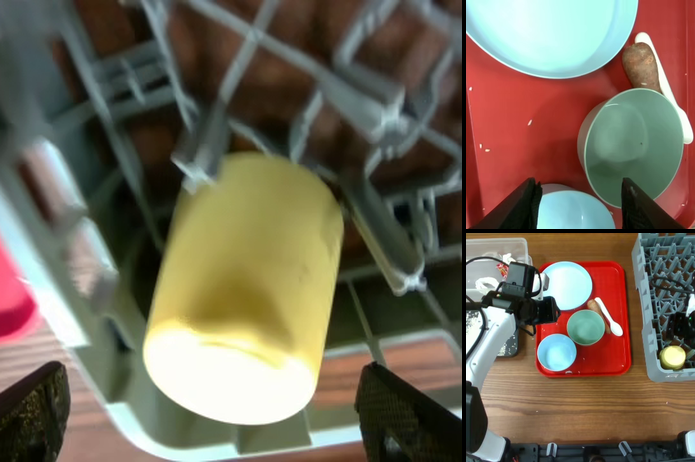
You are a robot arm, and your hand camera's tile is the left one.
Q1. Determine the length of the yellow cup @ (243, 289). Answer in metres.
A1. 0.101 m

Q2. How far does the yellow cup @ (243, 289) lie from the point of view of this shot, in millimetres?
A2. 136 mm

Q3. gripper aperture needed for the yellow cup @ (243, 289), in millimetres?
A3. 64 mm

